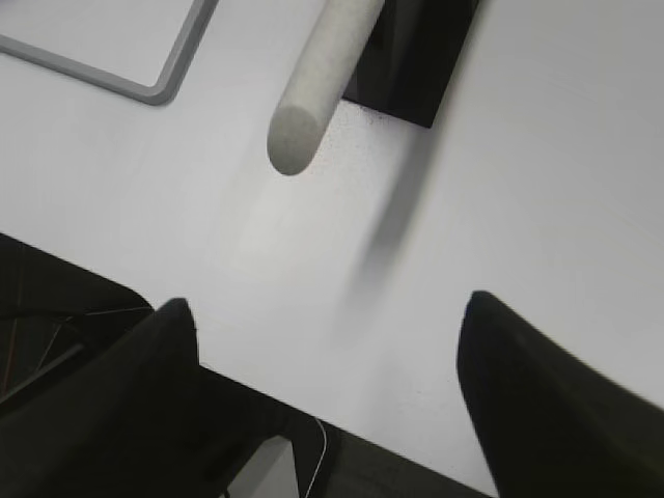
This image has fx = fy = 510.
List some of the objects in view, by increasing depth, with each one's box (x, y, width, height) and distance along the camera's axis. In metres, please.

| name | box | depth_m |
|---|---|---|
| gray cylindrical rod | [268, 0, 117, 175] | 0.164 |
| gray tray | [0, 0, 218, 106] | 0.325 |

